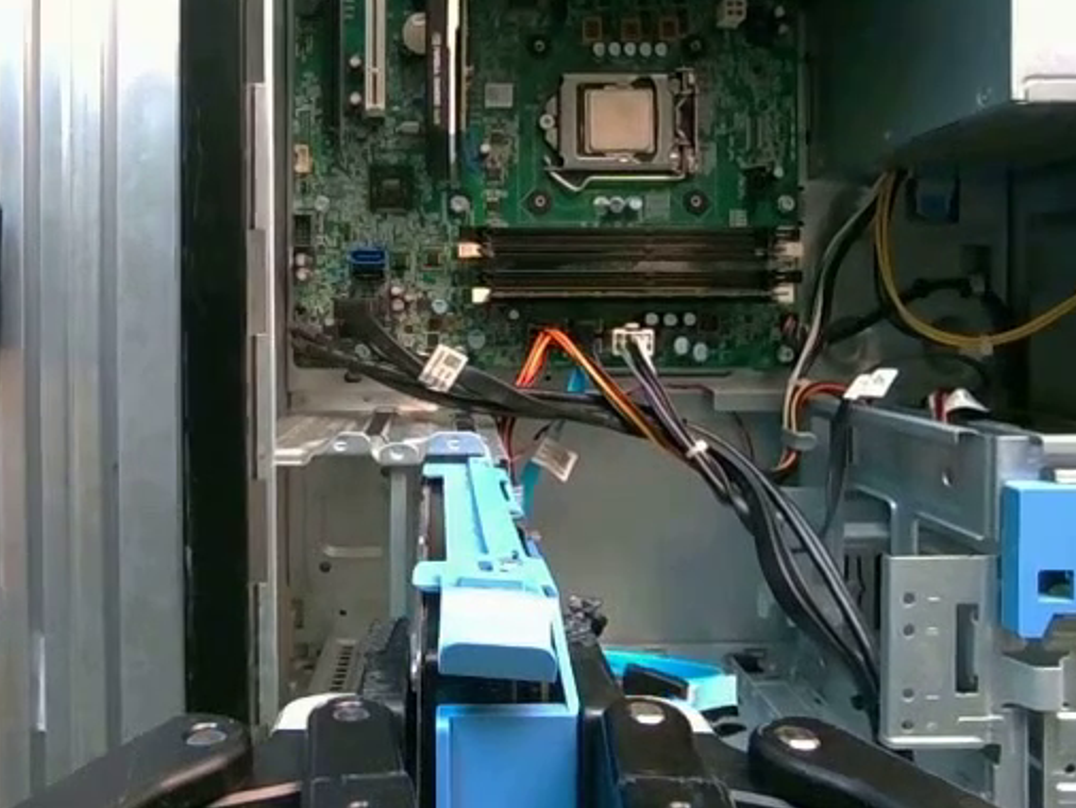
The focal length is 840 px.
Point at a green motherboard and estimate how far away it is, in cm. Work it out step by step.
Position in the image: (628, 15)
Edge pixels: (292, 116), (798, 116)
Span in the image = 798 - 292 = 506 px
Physical span ≈ 24.4 cm
Depth = focal length * physical span / span in the image = 840 * 24.4 / 506 = 40.5 cm
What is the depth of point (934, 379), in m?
0.412
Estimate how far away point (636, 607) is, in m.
0.427
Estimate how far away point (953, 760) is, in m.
0.278
